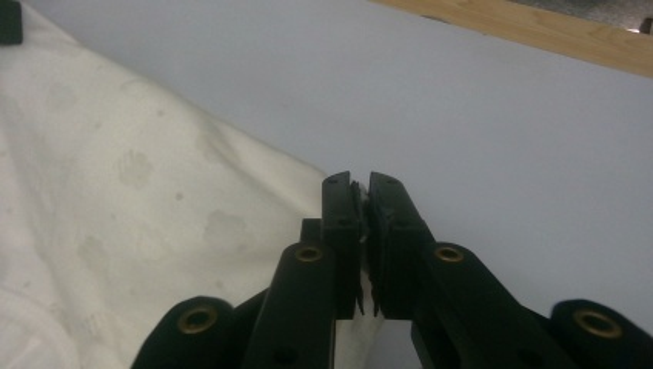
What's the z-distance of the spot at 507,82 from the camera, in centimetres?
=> The spot at 507,82 sits about 24.2 cm away.
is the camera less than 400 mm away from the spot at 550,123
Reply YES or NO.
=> YES.
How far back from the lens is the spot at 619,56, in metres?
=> About 0.284 m from the camera.
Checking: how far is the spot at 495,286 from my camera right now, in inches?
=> Its depth is about 2.4 in.
